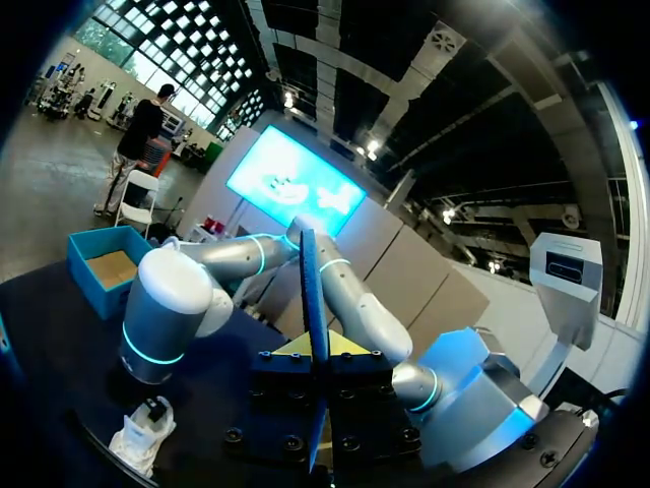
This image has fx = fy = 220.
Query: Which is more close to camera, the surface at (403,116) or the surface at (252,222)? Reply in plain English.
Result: The surface at (252,222).
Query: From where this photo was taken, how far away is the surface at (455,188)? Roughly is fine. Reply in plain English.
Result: It's 5.4 m away.
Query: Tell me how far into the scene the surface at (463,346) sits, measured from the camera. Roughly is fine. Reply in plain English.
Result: The camera is 0.4 m from the surface at (463,346).
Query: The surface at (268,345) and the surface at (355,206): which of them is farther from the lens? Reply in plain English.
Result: The surface at (355,206) is further.
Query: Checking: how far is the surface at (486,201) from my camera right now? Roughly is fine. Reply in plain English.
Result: Approximately 4.8 m.
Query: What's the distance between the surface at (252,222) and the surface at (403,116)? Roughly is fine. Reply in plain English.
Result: They're about 4.8 m apart.
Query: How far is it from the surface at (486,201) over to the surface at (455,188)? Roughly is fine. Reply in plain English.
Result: Straight line: 1.1 m.
